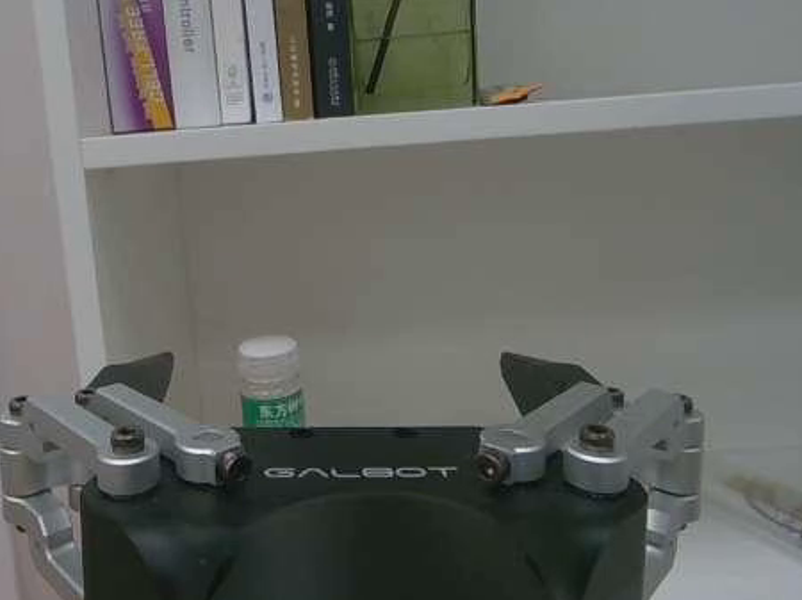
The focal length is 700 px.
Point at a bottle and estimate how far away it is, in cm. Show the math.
Position in the image: (270, 360)
Opposite edges: (241, 385), (298, 380)
Apparent span = √((298 - 241)² + (385 - 380)²) = 57 px
Actual span ≈ 3.6 cm
Distance from the camera = focal length · actual span / apparent span = 700 · 3.6 / 57 = 44.2 cm
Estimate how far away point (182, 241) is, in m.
0.653
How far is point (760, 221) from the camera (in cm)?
63.3
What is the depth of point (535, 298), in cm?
65.2
